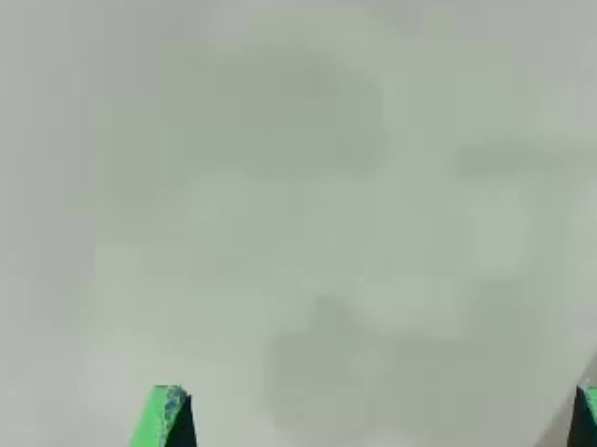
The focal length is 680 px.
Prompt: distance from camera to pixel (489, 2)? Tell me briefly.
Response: 0.270 m, roughly.

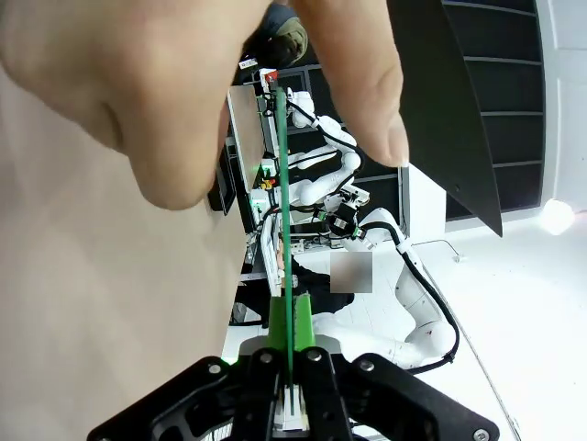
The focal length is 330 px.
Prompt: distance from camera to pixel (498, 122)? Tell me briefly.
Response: 4.279 m, roughly.

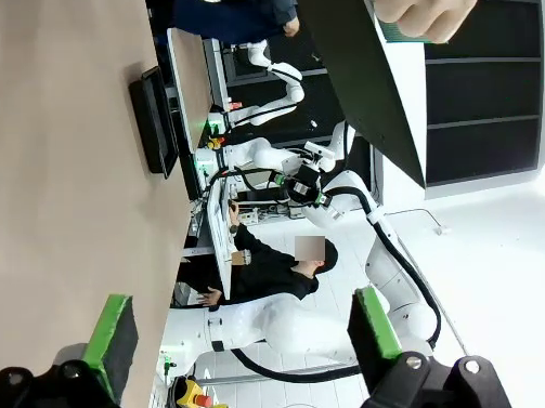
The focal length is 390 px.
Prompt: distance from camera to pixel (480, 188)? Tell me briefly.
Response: 5.126 m, roughly.

